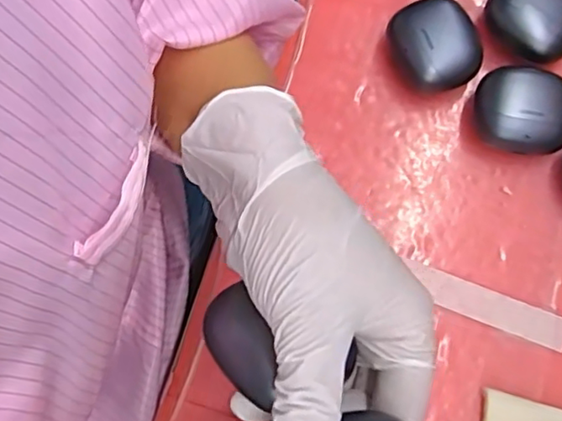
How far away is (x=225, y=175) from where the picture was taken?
0.761ft

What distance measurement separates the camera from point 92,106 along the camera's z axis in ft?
0.590

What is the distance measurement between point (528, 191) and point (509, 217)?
0.021 metres

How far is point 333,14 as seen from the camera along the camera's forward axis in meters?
0.393

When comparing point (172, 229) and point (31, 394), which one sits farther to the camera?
point (172, 229)

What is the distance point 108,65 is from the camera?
17.6 cm

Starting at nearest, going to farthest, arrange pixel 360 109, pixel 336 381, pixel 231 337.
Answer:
pixel 336 381
pixel 231 337
pixel 360 109

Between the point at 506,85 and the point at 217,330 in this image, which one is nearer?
the point at 217,330

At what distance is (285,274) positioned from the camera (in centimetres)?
20.3

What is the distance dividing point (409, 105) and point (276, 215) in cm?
19.7

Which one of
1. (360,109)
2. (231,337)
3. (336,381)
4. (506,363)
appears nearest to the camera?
(336,381)

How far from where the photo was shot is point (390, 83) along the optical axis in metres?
0.376

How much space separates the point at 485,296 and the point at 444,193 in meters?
0.065

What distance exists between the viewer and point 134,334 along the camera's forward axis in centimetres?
36.7

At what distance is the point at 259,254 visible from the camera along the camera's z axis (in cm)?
20.9

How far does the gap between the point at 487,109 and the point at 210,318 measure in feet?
0.695

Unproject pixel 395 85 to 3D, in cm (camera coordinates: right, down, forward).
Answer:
(7.2, -7.8, 37.5)

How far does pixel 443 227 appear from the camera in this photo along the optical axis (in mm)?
357

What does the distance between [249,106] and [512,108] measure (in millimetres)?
183

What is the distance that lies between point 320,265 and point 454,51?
203 mm

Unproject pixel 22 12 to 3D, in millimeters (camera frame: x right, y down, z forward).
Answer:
(-67, -51, 154)

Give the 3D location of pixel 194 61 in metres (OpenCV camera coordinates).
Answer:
(-0.037, -0.064, 0.255)

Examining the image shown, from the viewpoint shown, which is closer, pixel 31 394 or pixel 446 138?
pixel 31 394
